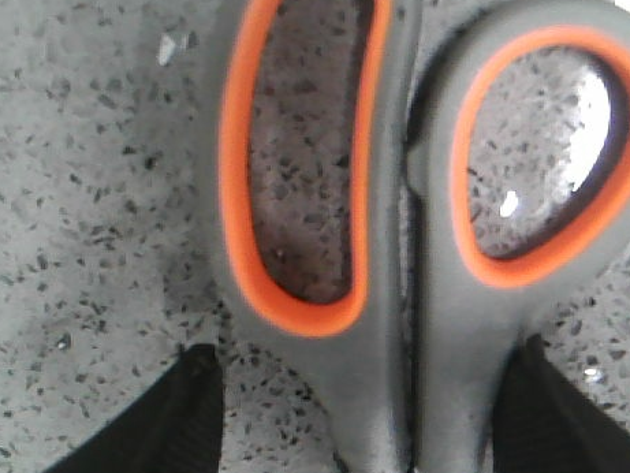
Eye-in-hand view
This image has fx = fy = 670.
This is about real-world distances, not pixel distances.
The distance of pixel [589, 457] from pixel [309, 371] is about five centimetres.
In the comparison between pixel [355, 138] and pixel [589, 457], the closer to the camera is pixel [589, 457].
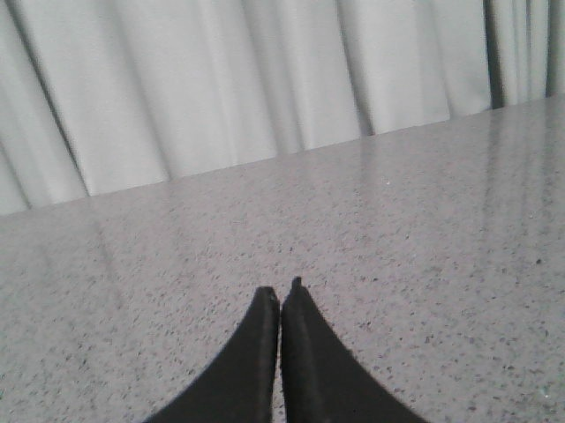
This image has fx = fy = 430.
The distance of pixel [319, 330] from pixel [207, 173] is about fifty-one centimetres.
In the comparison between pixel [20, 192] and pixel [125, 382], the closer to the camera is pixel [125, 382].
